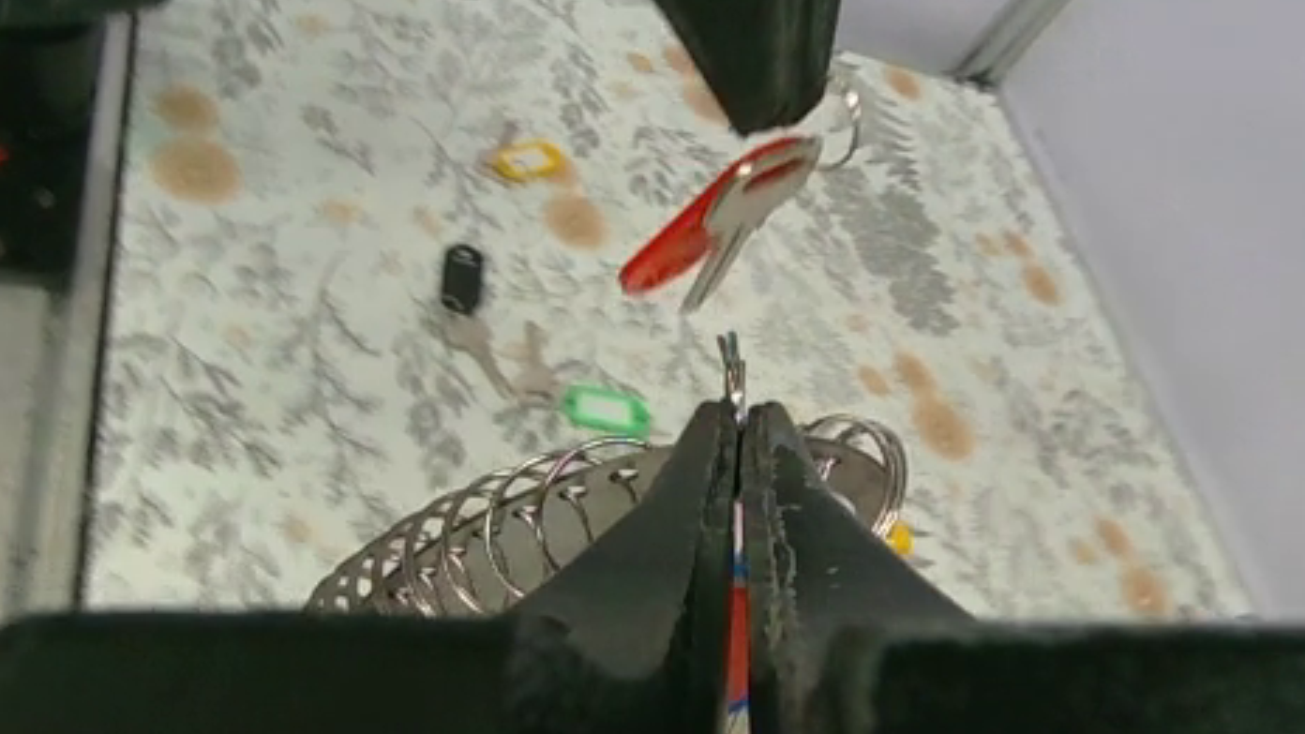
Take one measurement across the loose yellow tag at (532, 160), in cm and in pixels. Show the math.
Actual span ≈ 5.0 cm
Opposite edges: (487, 160), (569, 160)
Span in the image = 569 − 487 = 82 px
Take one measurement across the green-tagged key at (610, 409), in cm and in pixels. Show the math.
Actual span ≈ 5.0 cm
Opposite edges: (560, 400), (651, 418)
Span in the image = √((651 − 560)² + (418 − 400)²) = 93 px
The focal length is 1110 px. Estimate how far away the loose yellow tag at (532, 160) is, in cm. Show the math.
Depth = focal length × actual span ÷ span in the image = 1110 × 5.0 ÷ 82 = 67.7 cm
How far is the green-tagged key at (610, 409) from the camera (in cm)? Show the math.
Depth = focal length × actual span ÷ span in the image = 1110 × 5.0 ÷ 93 = 59.7 cm
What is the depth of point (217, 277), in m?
0.499
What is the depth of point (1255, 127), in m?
0.838
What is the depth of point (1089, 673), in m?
0.033
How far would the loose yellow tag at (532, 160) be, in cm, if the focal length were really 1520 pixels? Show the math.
Depth = focal length × actual span ÷ span in the image = 1520 × 5.0 ÷ 82 = 92.7 cm
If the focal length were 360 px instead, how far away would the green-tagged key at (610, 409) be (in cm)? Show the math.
Depth = focal length × actual span ÷ span in the image = 360 × 5.0 ÷ 93 = 19.4 cm
